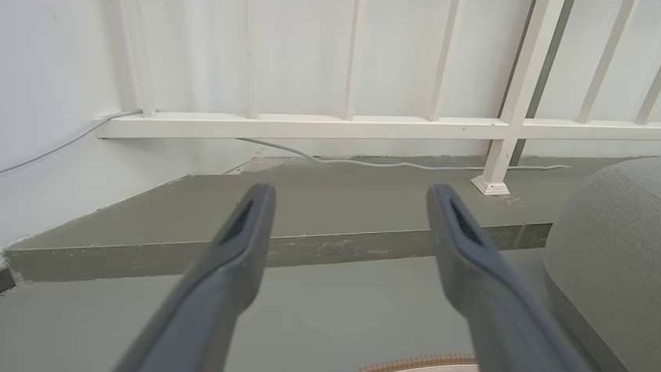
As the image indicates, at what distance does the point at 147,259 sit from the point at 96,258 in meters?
0.08

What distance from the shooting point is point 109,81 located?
652 millimetres

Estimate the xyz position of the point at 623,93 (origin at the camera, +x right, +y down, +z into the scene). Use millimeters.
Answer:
(763, -242, 956)

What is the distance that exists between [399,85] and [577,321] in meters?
0.66

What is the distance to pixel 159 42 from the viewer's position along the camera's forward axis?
2.287ft

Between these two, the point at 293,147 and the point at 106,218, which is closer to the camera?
the point at 106,218

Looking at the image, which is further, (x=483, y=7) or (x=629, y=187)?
(x=483, y=7)

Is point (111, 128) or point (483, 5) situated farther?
point (483, 5)

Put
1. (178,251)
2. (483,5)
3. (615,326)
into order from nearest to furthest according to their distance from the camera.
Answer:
(615,326) < (178,251) < (483,5)

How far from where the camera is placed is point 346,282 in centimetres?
73.0

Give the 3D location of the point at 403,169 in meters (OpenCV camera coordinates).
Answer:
(0.188, -0.042, 0.981)

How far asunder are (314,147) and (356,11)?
1.308ft

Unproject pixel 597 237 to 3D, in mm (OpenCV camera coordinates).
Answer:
(390, 75, 548)

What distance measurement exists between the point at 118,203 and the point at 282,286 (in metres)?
0.37

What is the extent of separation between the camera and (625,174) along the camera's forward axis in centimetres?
53.9

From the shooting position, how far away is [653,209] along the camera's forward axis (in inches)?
18.94

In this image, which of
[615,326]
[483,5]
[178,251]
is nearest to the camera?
[615,326]

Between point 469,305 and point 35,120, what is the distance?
0.71 metres

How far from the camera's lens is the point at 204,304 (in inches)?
2.79

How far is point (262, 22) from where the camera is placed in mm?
848

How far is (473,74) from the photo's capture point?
3.319ft

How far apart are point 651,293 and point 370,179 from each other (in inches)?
22.62

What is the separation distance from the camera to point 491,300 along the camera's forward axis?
2.84 inches
